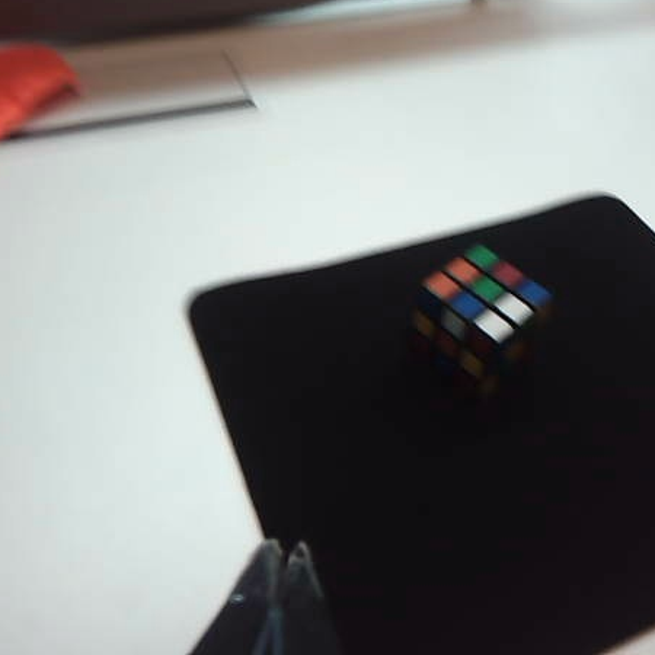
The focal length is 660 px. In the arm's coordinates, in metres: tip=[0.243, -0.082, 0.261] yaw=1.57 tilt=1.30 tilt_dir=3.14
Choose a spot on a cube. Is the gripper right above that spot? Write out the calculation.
Cube: at (476, 316)
Spot straight below the gripper: below the picture
Error right in the picture ~ 0.084 m
Error up in the picture ~ 0.223 m
Picture right, in the arm's axes = (cos(yaw), sin(yaw)) = (cos(1.57), sin(1.57)) = (0.001, 1.000)
Picture up, in the arm's axes = (-sin(yaw), cos(yaw)) = (-1.000, 0.001)
Move = error right * picture right + error up * picture up = 0.084 * (0.001, 1.000) + 0.223 * (-1.000, 0.001) = (-0.223, 0.084) m
New position = tip + move = (0.243, -0.082) + (-0.223, 0.084) = (0.020, 0.002) m
Length of the move = sqrt((-0.223)**2 + 0.084**2) = 0.238 m
Lined up (within 0.02 m)? 0.238 >= 0.02, so no
